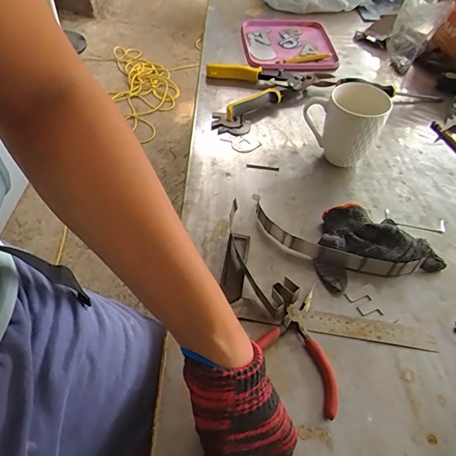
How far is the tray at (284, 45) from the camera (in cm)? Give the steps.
Endpoints: (242, 44), (333, 46)
Physical span ~ 19.5 cm
Span in pixels = sqrt((333 - 242)**2 + (46 - 44)**2) = 91 px
Focal length ~ 400 px
Depth = focal length * physical span / span in pixels = 400 * 19.5 / 91 = 85.7 cm
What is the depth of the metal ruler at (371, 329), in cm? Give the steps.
Endpoints: (304, 319), (435, 341)
Physical span ~ 14.8 cm
Span in pixels = sqrt((435 - 304)**2 + (341 - 319)**2) = 133 px
Depth = focal length * physical span / span in pixels = 400 * 14.8 / 133 = 44.5 cm
